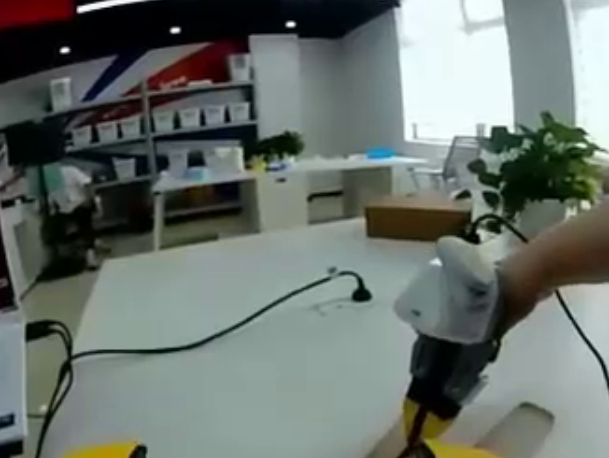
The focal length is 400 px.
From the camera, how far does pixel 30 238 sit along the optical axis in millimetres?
3510

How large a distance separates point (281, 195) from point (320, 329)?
2.643 m

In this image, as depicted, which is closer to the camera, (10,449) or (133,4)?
(10,449)

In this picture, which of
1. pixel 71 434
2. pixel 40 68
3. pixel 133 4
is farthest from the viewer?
pixel 40 68

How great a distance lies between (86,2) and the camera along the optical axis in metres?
3.630

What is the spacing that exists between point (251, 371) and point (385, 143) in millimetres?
5055

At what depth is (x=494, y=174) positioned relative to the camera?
1.033m

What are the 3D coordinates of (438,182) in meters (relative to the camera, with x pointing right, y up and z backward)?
(1.098, 0.398, -3.130)

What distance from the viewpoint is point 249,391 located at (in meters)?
0.480

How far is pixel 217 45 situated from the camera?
18.569ft

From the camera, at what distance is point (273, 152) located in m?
3.640

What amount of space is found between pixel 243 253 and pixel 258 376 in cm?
59.6

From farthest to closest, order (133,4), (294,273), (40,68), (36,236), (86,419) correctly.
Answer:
(40,68) → (133,4) → (36,236) → (294,273) → (86,419)

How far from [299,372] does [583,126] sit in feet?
9.692

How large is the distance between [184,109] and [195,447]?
559.4 cm

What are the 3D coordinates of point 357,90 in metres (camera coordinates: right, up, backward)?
(0.812, 2.125, -5.781)

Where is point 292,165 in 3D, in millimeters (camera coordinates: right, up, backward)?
(-107, 562, -3471)

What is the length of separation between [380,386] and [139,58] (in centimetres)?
630.6

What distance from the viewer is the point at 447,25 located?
3.702 metres

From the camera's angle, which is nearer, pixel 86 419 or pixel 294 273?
pixel 86 419

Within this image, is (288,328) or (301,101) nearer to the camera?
(288,328)

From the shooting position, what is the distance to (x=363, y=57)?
17.864ft

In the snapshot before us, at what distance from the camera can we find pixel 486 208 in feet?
3.274
